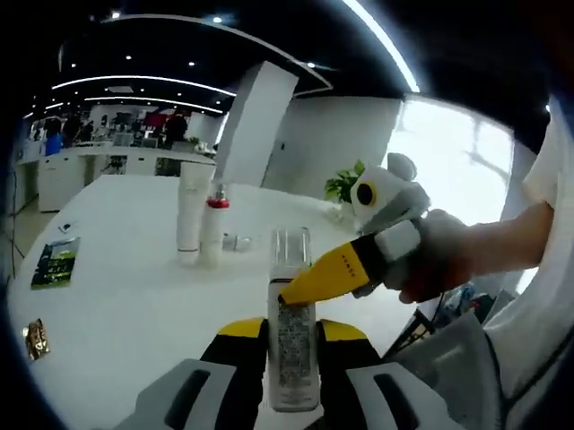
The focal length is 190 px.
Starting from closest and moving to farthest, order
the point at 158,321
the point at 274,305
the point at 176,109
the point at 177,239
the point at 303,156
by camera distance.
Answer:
the point at 274,305
the point at 158,321
the point at 177,239
the point at 303,156
the point at 176,109

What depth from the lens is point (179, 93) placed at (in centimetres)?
371.1

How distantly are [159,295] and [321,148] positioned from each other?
10.068 feet

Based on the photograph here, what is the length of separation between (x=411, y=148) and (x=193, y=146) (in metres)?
3.44

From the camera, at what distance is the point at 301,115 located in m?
3.12

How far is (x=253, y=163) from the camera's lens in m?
2.69

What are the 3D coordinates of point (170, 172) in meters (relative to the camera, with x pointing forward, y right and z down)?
(2.546, -2.043, -1.015)

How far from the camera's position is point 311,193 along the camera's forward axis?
9.793 ft

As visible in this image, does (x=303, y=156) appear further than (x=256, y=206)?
Yes

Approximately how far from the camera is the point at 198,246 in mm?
322

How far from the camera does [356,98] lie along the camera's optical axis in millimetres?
2354

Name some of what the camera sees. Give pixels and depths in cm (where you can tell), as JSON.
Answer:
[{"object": "green leaflet", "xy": [54, 261]}, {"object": "tall white tube", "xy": [189, 215], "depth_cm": 27.9}, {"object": "small bottle", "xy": [237, 241], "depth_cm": 42.3}, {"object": "clear-capped bottle", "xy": [292, 331]}, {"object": "potted plant", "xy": [344, 186], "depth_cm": 102.1}, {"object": "red collar", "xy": [218, 204], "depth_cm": 30.5}]

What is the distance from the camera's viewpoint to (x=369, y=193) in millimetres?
176

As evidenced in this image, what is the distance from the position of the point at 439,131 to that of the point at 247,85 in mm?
2740

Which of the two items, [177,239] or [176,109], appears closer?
[177,239]

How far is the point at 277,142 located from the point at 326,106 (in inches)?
49.45

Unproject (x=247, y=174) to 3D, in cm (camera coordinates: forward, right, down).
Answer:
(271.8, -71.1, -90.0)

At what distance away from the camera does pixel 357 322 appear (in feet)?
1.07
